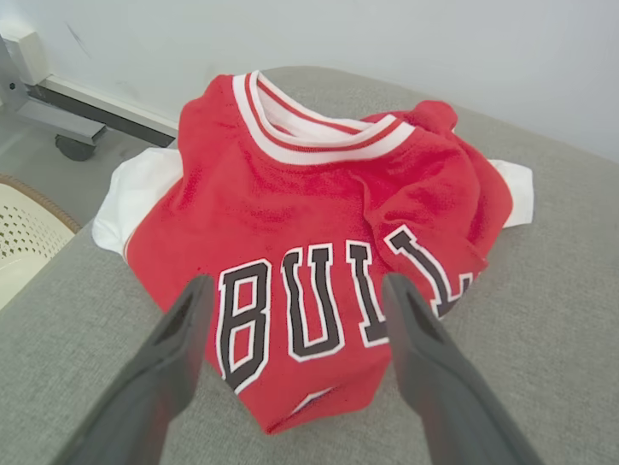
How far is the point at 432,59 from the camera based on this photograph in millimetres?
517

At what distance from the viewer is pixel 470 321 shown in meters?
0.229

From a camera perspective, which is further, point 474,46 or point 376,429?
point 474,46

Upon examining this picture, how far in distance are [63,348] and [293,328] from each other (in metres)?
0.124

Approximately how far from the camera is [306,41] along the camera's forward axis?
22.11 inches

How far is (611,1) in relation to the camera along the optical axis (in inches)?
16.59

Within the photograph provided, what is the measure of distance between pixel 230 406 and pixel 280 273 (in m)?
0.069

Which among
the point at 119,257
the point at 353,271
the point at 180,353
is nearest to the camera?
the point at 180,353

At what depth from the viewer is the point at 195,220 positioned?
0.230 metres

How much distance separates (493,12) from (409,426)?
450mm

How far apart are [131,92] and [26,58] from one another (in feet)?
0.681

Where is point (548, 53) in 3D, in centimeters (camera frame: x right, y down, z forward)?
(25.6, -19.1, 46.8)

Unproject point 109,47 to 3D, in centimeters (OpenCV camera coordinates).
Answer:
(-32.3, -30.0, 68.6)

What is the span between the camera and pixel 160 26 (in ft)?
2.052

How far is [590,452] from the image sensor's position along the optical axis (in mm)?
189

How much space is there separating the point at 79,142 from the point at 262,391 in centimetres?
75.3

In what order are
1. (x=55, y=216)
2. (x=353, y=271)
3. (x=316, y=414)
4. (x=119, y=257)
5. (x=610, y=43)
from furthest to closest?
(x=55, y=216) → (x=610, y=43) → (x=119, y=257) → (x=353, y=271) → (x=316, y=414)

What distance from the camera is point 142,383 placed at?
72mm

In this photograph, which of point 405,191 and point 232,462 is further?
point 405,191

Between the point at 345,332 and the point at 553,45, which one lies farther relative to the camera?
the point at 553,45

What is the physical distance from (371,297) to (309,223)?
0.053m

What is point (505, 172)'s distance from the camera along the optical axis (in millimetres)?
296

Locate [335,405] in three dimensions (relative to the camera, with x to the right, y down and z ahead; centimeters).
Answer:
(1.2, 7.5, 17.5)
